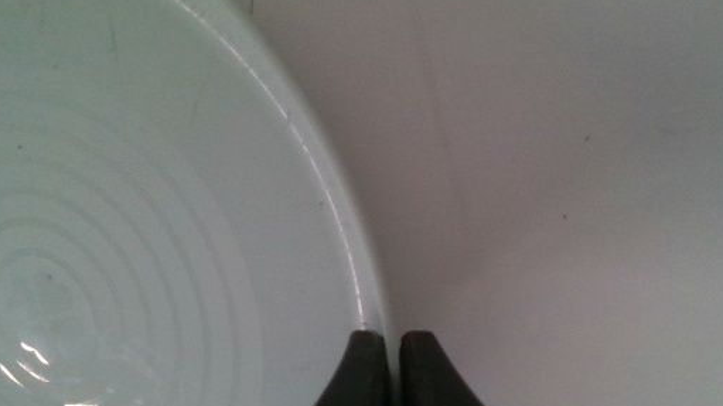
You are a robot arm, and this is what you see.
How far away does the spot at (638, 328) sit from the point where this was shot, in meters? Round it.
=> 0.14 meters
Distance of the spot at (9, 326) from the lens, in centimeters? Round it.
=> 16 centimeters
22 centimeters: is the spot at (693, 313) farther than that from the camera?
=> No
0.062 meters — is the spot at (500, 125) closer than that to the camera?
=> No
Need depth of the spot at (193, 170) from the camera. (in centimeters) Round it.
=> 14 centimeters
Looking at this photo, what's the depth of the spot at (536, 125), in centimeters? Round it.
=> 13 centimeters
